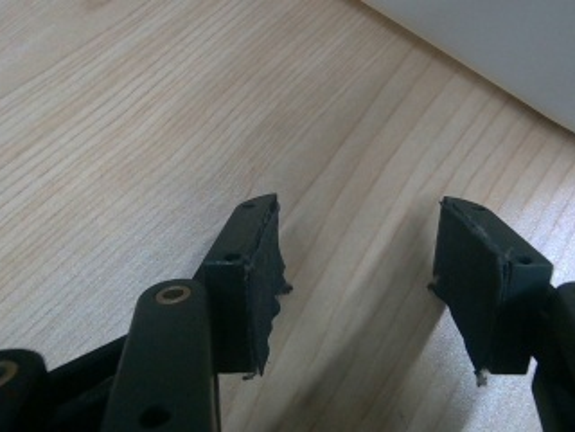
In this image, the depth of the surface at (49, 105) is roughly one hundred thirty-three millimetres.
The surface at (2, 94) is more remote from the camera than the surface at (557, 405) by seventy-eight millimetres.
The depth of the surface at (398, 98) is one hundred twenty-five millimetres.
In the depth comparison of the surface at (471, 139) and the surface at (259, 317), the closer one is the surface at (259, 317).
